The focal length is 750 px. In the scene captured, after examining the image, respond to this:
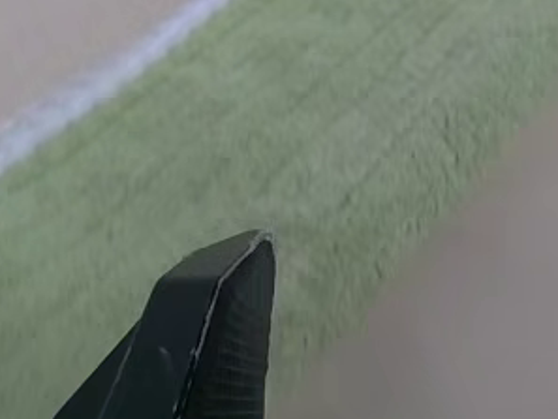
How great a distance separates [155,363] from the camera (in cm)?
7.0

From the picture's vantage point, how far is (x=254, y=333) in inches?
3.56

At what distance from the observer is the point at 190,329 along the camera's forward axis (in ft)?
0.239

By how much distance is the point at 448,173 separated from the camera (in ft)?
0.565

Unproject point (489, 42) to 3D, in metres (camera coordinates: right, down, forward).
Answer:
(0.059, -0.047, 0.201)

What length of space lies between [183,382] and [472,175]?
121 mm

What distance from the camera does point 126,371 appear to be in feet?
0.231

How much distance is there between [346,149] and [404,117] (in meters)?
0.019

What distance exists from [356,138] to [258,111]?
1.04 inches

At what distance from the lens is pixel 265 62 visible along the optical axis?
0.202m

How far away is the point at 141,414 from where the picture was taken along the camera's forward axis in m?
0.066

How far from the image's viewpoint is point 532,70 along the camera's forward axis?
0.640 feet

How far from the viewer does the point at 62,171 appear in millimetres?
183

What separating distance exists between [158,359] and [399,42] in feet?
0.501

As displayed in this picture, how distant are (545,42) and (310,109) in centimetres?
7.2

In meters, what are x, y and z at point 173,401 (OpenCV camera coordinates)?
(-0.009, 0.017, 0.066)

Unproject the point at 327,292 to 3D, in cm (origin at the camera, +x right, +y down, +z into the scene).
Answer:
(1.0, 1.7, 15.1)
